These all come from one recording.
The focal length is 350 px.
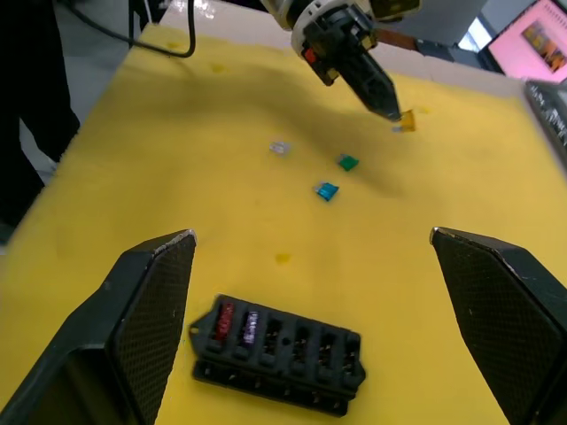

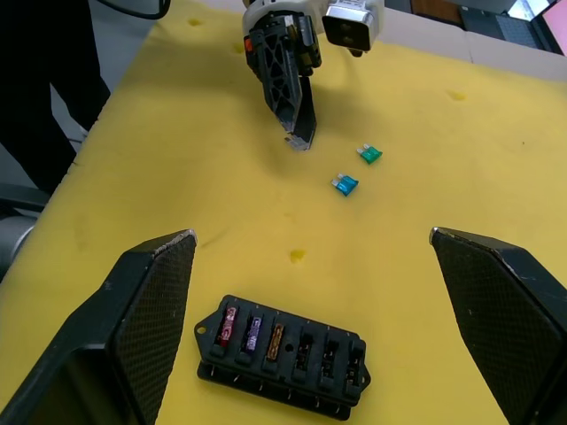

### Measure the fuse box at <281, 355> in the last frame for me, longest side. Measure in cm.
around 10.9 centimetres

